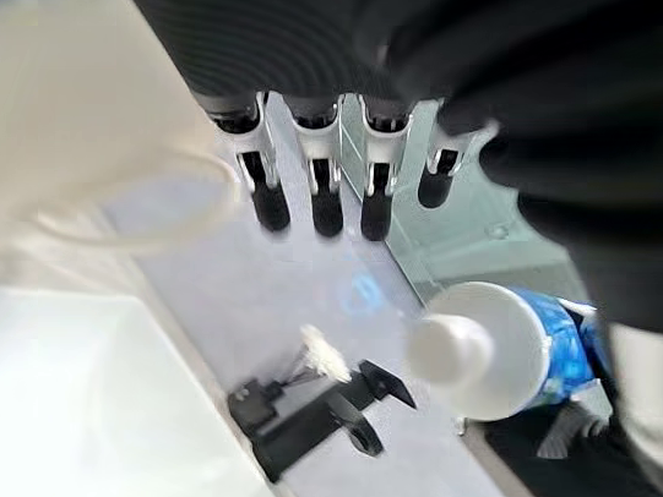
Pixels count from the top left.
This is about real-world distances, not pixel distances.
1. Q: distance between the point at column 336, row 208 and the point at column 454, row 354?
8.1 cm
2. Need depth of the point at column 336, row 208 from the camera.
16.9 cm
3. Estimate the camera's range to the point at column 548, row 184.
6.1 cm
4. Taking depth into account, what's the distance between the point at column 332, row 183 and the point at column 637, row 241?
11.8 cm
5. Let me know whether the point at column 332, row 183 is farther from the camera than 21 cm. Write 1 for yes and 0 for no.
0
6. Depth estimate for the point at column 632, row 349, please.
8.7 cm
